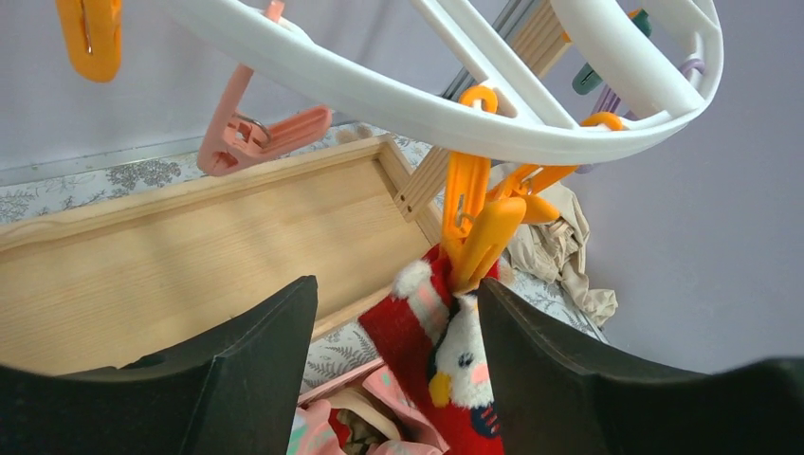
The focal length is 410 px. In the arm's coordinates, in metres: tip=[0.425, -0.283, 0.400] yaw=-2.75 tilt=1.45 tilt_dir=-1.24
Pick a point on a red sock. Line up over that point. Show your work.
Red sock: pixel (417, 299)
Where the gripper would land: (254, 417)
Gap right in the image ≈ 0.013 m
Gap up in the image ≈ -0.001 m
Image right, in the arm's axes = (cos(yaw), sin(yaw)) = (cos(-2.75), sin(-2.75)) = (-0.924, -0.382)
Image up, in the arm's axes = (-sin(yaw), cos(yaw)) = (0.382, -0.924)
Move = gap right × image right + gap up × image up = 0.013 × (-0.924, -0.382) + (-0.001) × (0.382, -0.924) = (-0.012, -0.004) m
New position = tip + move = (0.425, -0.283) + (-0.012, -0.004) = (0.413, -0.287) m
Distance to move = √((-0.012)² + (-0.004)²) = 0.013 m
Lined up before moving (within 0.02 m)? 0.013 < 0.02, so yes
